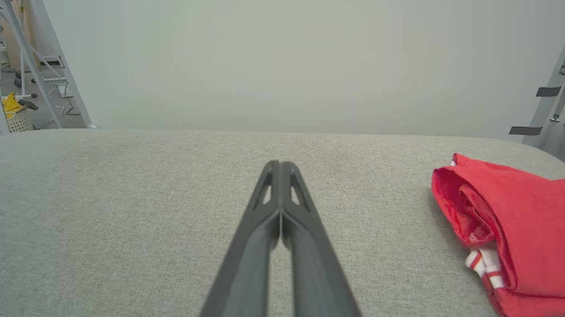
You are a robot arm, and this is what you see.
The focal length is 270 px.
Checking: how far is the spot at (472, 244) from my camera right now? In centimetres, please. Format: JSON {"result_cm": 24.2}
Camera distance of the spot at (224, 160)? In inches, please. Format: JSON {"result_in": 15.3}
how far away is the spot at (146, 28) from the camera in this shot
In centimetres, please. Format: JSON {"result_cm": 62.2}
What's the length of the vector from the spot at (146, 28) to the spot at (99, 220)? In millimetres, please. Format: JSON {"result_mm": 519}
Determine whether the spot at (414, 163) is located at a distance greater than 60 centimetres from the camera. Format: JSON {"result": false}
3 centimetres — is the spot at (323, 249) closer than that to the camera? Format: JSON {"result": false}
